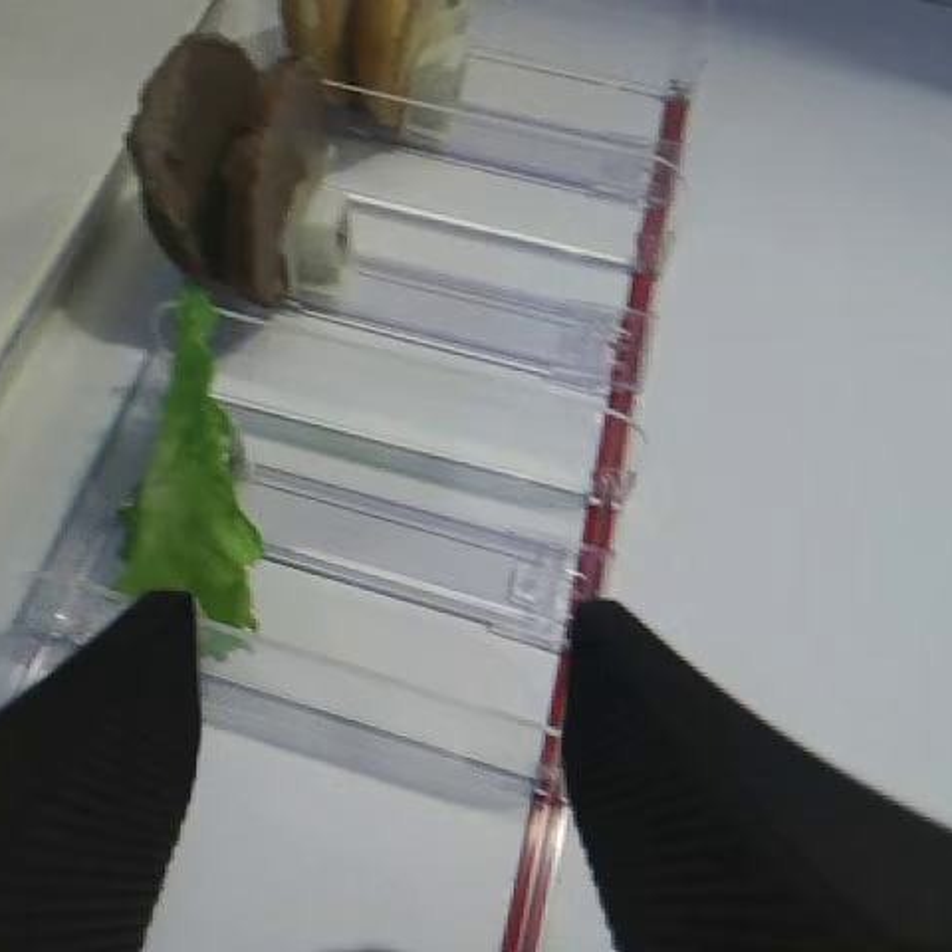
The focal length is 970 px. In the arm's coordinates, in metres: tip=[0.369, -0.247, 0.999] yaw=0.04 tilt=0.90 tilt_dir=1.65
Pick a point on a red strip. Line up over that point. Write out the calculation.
Red strip: at (546, 818)
Going straight down, the gripper lands at: (419, 858)
Error right in the image ≈ 0.039 m
Error up in the image ≈ 0.011 m
Image right, in the arm's axes = (cos(yaw), sin(yaw)) = (cos(0.04), sin(0.04)) = (0.999, 0.040)
Image up, in the arm's axes = (-sin(yaw), cos(yaw)) = (-0.040, 0.999)
Move = error right × image right + error up × image up = 0.039 × (0.999, 0.040) + 0.011 × (-0.040, 0.999) = (0.039, 0.013) m
Goal = tip + move = (0.369, -0.247) + (0.039, 0.013) = (0.408, -0.234) m
Distance to move = √(0.039² + 0.013²) = 0.041 m
Lined up before the move (within 0.02 m)? 0.041 ≥ 0.02, so no
